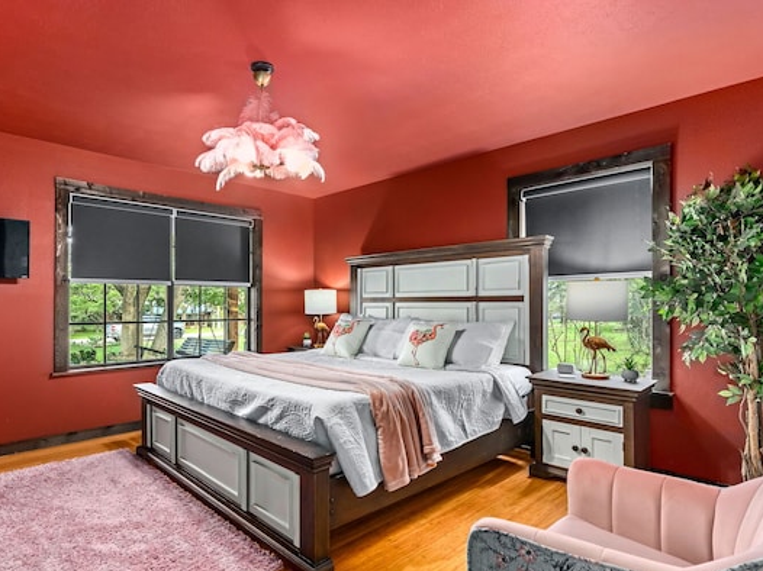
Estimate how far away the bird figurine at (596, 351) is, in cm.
327.1
